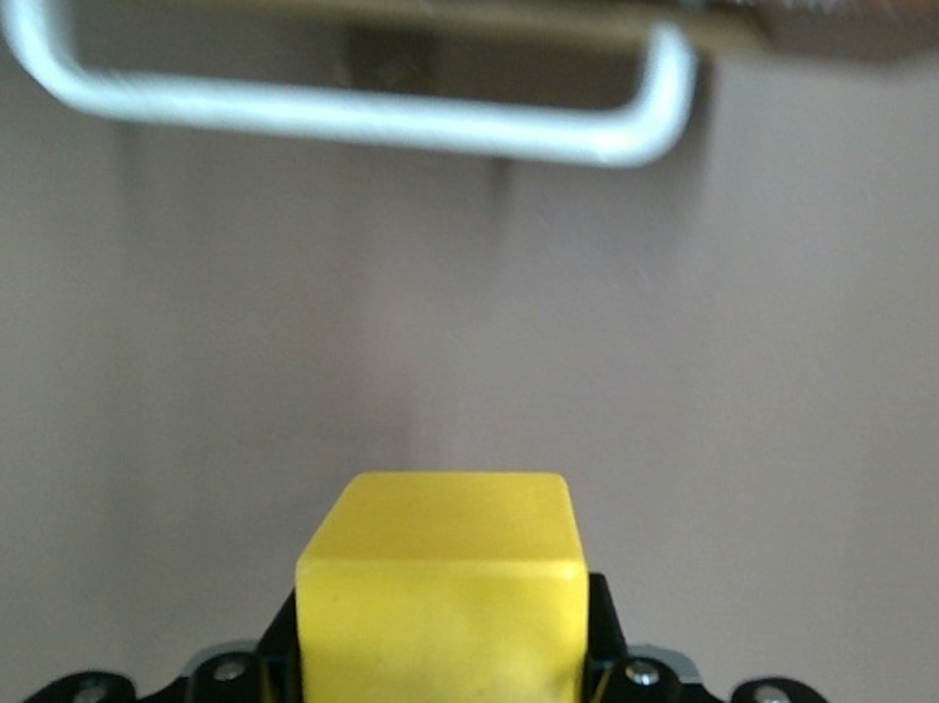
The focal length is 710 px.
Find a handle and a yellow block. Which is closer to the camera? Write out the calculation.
Handle: pixel (631, 134), depth ~ 19.1 cm
Yellow block: pixel (441, 580), depth ~ 12.0 cm
Compare the depths: 12.0 < 19.1
Answer: yellow block
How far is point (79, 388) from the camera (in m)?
0.332
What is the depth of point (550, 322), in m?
0.344
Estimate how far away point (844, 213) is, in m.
0.345
